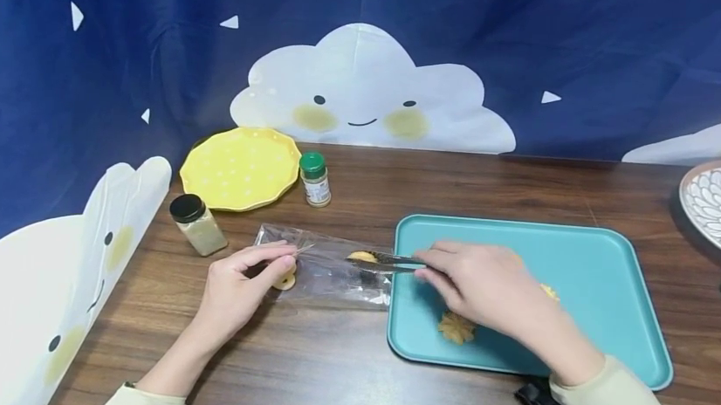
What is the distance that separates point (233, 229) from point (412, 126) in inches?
12.97

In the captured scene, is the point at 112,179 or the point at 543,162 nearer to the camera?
the point at 112,179

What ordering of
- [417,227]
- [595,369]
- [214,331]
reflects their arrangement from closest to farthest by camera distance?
[595,369] < [214,331] < [417,227]

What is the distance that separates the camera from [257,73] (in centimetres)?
62.1

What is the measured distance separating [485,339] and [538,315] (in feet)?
0.421

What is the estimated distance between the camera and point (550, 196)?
64.0 centimetres

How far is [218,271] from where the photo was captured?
0.488m

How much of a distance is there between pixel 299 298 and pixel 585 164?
50.3 cm

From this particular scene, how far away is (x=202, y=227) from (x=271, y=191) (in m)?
0.133

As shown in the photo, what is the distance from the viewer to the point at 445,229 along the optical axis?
599 millimetres

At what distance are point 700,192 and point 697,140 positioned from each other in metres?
0.095

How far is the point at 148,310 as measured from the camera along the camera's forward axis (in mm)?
552

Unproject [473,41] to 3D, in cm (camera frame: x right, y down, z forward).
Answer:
(13.7, -21.8, 50.7)

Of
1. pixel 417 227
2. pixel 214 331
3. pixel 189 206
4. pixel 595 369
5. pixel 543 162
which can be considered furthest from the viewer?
pixel 543 162

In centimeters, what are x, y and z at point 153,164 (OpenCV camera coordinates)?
(-31.1, -6.3, 60.8)

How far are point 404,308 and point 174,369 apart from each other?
273 mm

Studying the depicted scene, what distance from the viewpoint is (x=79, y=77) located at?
14.83 inches

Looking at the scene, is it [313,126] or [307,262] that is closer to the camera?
[307,262]

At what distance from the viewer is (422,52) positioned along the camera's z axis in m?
0.533

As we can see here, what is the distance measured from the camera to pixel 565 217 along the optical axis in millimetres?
616

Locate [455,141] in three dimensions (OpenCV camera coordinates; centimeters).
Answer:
(15.0, -10.9, 67.0)

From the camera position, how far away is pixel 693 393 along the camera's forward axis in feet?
1.535
